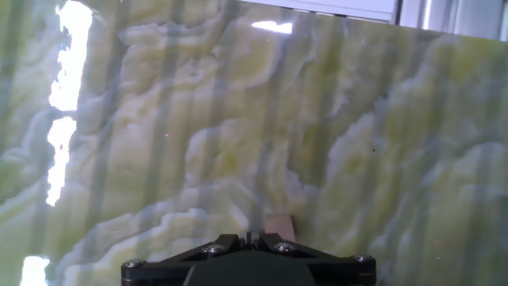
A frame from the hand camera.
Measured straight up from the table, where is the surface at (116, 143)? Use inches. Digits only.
0.0
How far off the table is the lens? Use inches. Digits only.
10.4
